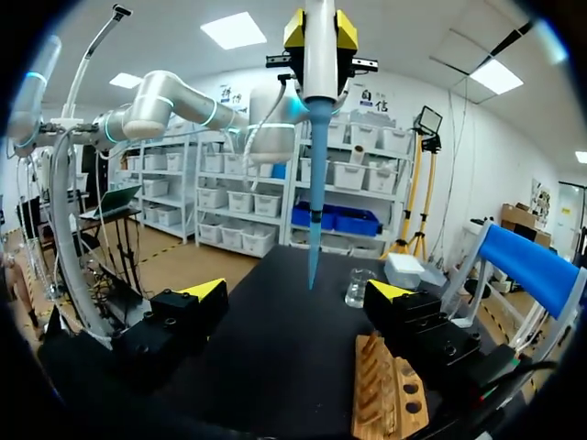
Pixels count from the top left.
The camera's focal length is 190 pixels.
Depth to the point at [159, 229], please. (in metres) Around 2.569m.
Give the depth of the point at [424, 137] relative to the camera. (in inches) The point at [424, 137] sits about 65.0in away.
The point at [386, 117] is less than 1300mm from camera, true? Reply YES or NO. NO
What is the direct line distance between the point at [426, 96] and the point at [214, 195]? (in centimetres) approx 301.1cm
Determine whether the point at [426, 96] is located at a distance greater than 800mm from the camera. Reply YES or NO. YES
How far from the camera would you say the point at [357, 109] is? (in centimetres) It's roughly 205.7cm from the lens.
